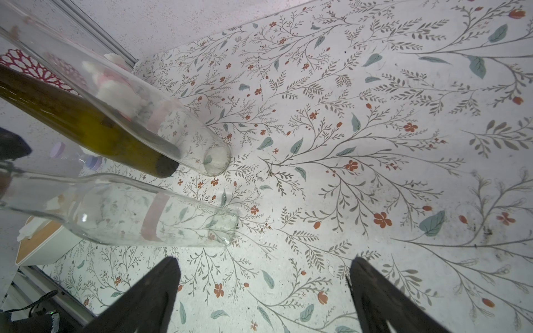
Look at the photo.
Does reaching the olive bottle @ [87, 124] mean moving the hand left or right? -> left
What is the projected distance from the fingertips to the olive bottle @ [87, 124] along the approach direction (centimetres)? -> 22.0 centimetres
